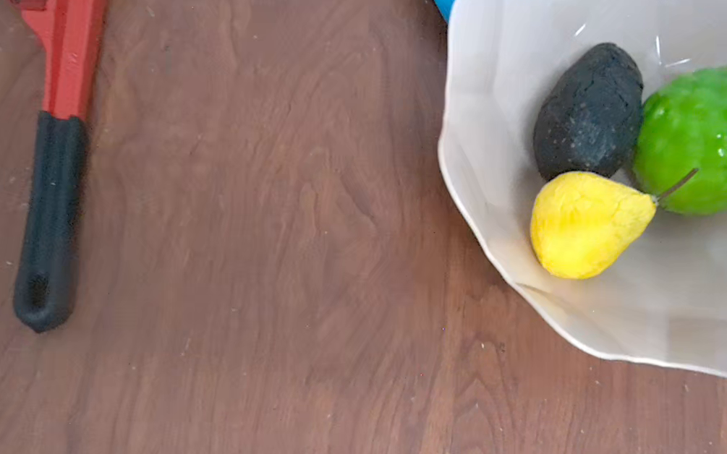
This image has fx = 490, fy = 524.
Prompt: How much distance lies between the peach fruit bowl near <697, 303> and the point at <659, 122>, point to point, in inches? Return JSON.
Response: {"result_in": 3.9}

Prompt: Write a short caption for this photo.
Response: A bowl of artificial-looking fruit sits on a wooden table across from a red tool with a black handle.

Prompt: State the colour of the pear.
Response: The pear is yellow.

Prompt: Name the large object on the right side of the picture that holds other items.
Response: A white bowl

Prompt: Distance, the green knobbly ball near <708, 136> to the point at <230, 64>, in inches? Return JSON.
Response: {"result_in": 11.0}

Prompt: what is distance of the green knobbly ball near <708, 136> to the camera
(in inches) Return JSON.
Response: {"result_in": 10.2}

